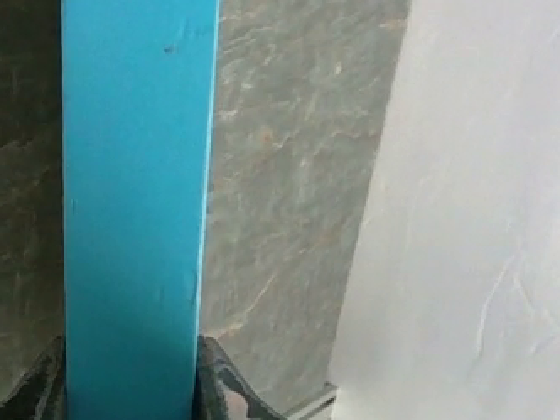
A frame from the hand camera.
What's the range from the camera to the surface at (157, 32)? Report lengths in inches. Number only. 3.7
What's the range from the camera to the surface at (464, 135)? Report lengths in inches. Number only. 30.8
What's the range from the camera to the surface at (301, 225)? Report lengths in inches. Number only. 25.3
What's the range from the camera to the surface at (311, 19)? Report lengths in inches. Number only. 22.2
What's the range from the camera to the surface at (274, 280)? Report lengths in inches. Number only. 24.3
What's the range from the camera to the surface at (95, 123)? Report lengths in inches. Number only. 3.8
